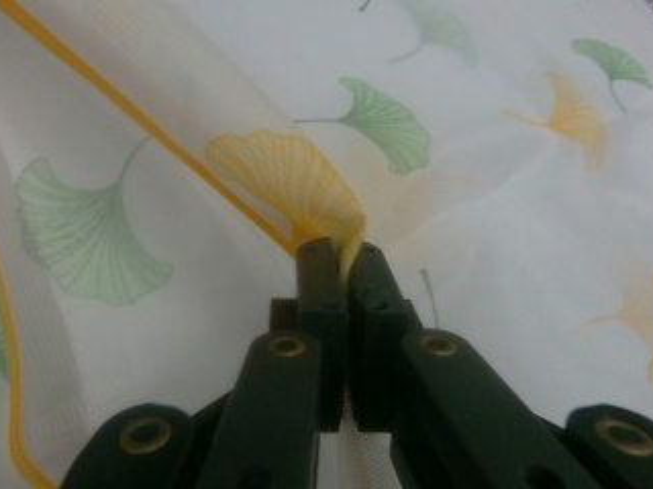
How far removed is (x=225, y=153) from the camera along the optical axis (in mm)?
135

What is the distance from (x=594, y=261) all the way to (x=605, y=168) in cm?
5.7

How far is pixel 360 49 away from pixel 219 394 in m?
0.156

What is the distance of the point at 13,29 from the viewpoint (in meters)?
0.142

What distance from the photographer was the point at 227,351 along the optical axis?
126mm

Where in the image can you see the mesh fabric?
[341, 229]

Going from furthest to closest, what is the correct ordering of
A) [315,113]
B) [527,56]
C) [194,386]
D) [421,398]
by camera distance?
[527,56]
[315,113]
[194,386]
[421,398]

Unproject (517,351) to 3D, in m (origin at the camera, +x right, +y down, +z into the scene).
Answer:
(0.067, 0.038, 0.163)

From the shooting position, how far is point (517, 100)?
0.729ft

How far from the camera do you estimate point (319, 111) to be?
176 millimetres

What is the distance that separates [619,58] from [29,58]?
305 mm

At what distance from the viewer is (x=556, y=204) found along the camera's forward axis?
20.1 cm

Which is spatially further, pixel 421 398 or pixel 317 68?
pixel 317 68

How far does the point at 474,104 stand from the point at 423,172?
0.054 m

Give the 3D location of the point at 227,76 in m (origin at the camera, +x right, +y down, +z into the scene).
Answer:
(-0.037, -0.062, 0.161)

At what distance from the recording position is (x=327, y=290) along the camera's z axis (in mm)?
86

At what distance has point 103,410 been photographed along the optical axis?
0.109 meters

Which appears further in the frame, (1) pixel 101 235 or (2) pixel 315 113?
(2) pixel 315 113
